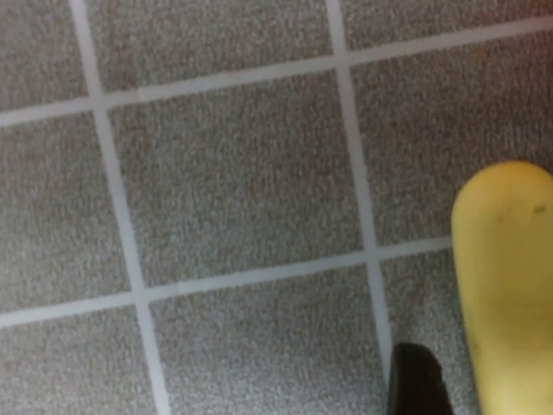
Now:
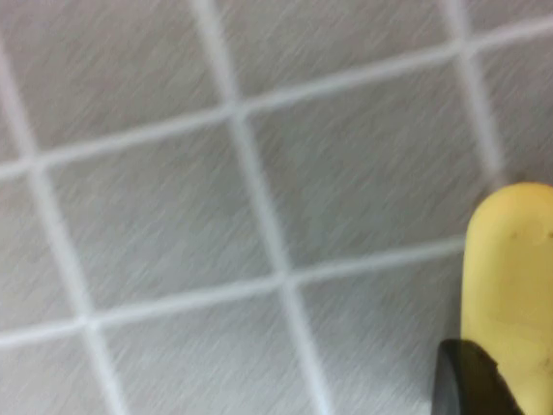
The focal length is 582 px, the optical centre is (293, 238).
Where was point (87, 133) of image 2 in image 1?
out of view
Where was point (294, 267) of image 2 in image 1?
[152, 281]
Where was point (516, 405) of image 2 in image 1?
on the gripper
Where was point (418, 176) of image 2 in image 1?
[287, 191]
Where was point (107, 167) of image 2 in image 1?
out of view
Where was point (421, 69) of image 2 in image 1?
[295, 81]
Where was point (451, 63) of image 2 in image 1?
[325, 78]
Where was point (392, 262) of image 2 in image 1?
[257, 280]
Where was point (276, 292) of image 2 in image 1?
[130, 307]
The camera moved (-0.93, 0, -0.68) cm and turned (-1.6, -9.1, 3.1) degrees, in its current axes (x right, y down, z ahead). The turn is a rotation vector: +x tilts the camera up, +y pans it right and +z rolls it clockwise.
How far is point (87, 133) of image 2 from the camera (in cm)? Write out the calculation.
Match in image 1: out of view, so can't triangulate
Depth by eye ≈ 13.5 cm
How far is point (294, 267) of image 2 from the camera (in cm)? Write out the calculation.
Match in image 1: (152, 281)
Lens distortion: small
With the camera's turn undone = (152, 281) rotated by (1.6, 9.1, -3.1) degrees = (249, 269)
Parallax in x = 249 - 294 = -45 px
Pixels from centre = 249 - 293 = -44 px
Depth = (focal length * move right - pixels from centre * move ahead) / parallax = (582 * (-0.93) - (-44) * (-0.68)) / (-45) = (-541.26 - 29.92) / (-45) = -571.18 / (-45) = 12.7 cm
